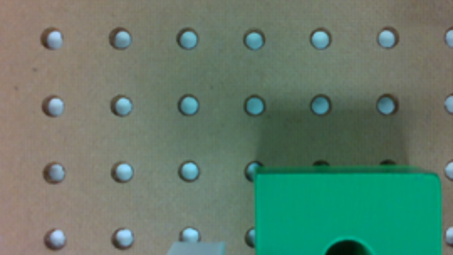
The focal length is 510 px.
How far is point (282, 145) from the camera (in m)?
0.191
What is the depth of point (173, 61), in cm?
19.0
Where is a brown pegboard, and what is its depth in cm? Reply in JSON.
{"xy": [153, 4], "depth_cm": 19.0}
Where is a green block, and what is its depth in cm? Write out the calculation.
Pixel: (349, 237)
Edges: (257, 245), (440, 245)
Size in pixels = 440 - 257 = 183 px
True size: about 5.7 cm
Distance = focal length * true size / size in pixels = 510 * 5.7 / 183 = 15.9 cm
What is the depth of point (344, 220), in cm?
16.2
